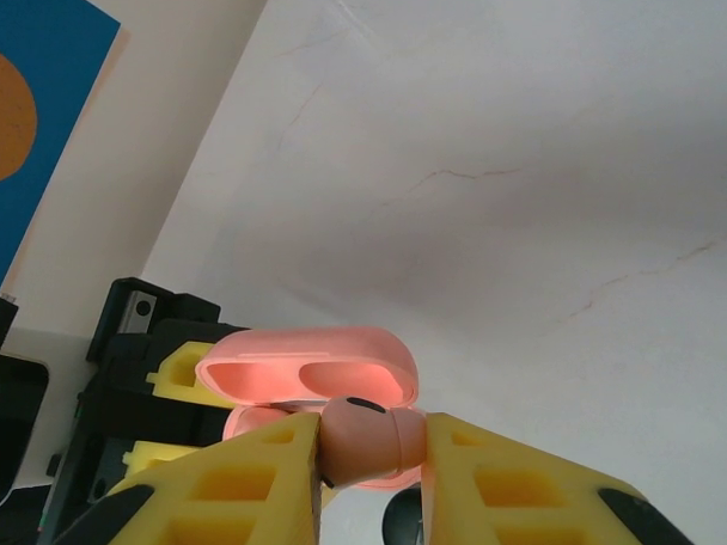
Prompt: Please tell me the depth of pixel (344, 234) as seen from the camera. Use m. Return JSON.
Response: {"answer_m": 0.411}

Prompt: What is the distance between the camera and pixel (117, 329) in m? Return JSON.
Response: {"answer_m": 0.180}

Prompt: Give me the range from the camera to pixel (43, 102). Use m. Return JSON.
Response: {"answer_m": 0.566}

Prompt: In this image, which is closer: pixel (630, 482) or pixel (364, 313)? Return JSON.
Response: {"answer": "pixel (630, 482)"}

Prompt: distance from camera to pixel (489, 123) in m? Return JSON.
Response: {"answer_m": 0.350}

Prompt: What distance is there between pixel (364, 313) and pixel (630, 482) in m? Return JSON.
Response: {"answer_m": 0.206}

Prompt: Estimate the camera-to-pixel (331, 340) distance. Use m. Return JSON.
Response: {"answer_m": 0.108}

